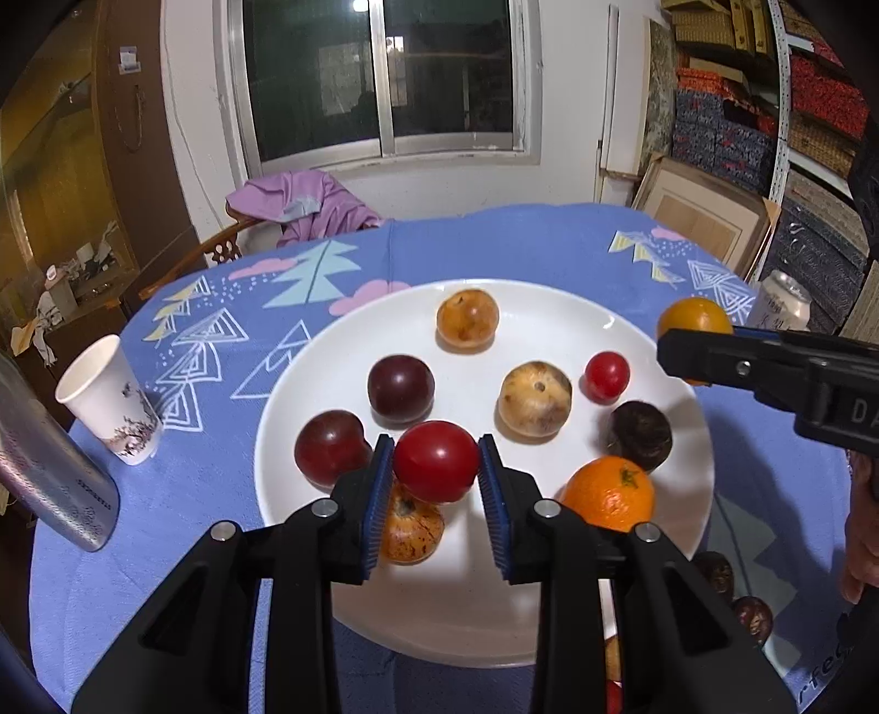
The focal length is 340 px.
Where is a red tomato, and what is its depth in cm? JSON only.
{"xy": [434, 457], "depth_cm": 10.5}
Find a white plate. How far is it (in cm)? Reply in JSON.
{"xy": [446, 608], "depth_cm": 11.6}
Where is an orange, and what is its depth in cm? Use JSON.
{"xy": [611, 494], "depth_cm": 11.6}
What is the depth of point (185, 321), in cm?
31.3
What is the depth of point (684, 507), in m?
0.122
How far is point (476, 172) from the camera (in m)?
1.133
